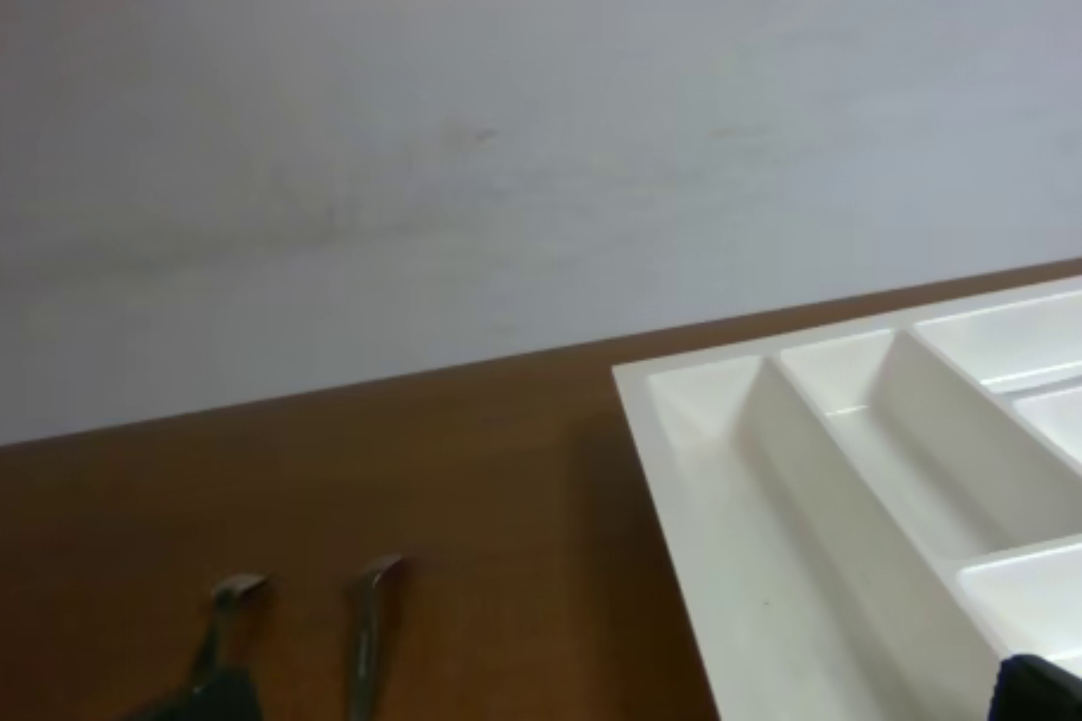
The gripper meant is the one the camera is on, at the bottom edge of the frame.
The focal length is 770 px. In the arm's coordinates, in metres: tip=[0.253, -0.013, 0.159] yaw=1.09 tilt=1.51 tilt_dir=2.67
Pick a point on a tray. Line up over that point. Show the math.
Tray: pixel (772, 570)
Where the gripper would land: below the picture
Error right in the picture ≈ 0.043 m
Error up in the picture ≈ 0.213 m
Picture right, in the arm's axes = (cos(yaw), sin(yaw)) = (cos(1.09), sin(1.09)) = (0.462, 0.887)
Picture up, in the arm's axes = (-sin(yaw), cos(yaw)) = (-0.887, 0.462)
Move = error right × picture right + error up × picture up = 0.043 × (0.462, 0.887) + 0.213 × (-0.887, 0.462) = (-0.169, 0.137) m
New position = tip + move = (0.253, -0.013) + (-0.169, 0.137) = (0.084, 0.124) m
Length of the move = √((-0.169)² + 0.137²) = 0.218 m
Lined up before moving (within 0.02 m)? 0.218 ≥ 0.02, so no
